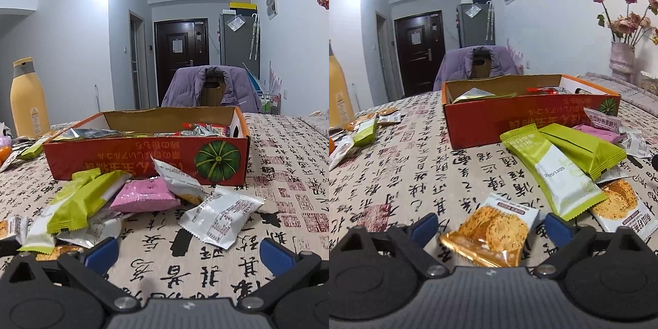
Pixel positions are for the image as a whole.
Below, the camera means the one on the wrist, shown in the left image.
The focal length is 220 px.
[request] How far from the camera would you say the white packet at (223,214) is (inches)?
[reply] The white packet at (223,214) sits about 8.0 in away.
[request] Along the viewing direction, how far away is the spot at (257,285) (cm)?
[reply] 14.1 cm or so.
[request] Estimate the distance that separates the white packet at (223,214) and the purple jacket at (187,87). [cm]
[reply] Roughly 117.1 cm.
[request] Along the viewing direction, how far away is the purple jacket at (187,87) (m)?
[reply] Looks like 1.251 m.
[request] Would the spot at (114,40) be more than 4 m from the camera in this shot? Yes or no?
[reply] No.
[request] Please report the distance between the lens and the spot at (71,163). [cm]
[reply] 33.1 cm.
